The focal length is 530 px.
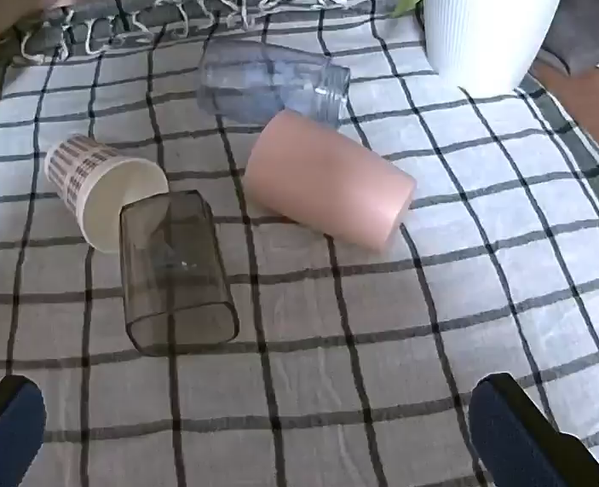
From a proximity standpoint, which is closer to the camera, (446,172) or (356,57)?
(446,172)

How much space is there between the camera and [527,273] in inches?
14.47

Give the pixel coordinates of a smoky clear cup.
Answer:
[176,275]

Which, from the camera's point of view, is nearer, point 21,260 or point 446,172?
point 21,260

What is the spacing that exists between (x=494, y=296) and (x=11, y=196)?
0.41 m

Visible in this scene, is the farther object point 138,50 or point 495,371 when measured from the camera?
point 138,50

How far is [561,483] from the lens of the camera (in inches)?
2.72

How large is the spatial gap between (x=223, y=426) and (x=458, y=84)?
0.39 meters

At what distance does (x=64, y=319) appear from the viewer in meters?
0.35

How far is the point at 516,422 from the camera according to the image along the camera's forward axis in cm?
8.5

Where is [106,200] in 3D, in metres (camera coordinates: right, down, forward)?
(-0.131, -0.029, 0.341)

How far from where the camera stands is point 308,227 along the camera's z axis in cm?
39.4

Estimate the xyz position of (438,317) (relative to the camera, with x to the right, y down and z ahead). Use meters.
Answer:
(0.095, 0.051, 0.349)

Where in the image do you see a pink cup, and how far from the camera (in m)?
(330, 181), 0.347 m

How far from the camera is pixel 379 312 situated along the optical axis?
352 millimetres

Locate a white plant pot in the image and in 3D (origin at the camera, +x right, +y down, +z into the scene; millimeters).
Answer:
(492, 19), at (175, -196, 415)

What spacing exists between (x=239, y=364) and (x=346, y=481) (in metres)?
0.10

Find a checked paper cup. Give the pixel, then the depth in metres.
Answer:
(104, 189), 0.338 metres

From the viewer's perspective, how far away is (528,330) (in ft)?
1.11

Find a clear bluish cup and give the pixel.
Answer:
[274,87]

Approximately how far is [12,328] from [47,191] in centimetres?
13.5

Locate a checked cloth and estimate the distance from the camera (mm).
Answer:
[291,454], 295 mm

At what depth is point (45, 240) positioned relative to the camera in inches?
15.28
